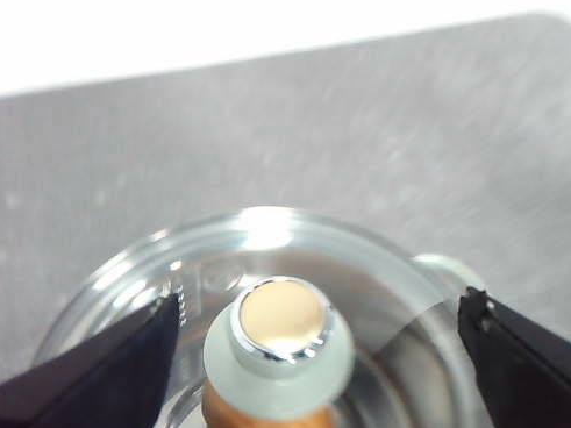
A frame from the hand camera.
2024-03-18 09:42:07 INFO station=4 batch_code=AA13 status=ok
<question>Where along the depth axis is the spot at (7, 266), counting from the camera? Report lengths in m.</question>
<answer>~0.49 meters</answer>
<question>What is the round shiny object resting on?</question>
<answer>A grey surface</answer>
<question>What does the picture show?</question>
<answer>A close view of a shiny, round, lid-like object with a knob on a grey surface, with dark gripper fingers on either side.</answer>
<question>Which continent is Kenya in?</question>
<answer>Africa</answer>
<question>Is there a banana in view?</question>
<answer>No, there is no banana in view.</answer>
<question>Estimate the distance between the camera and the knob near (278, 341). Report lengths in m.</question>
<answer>~0.23 meters</answer>
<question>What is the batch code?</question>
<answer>AA13</answer>
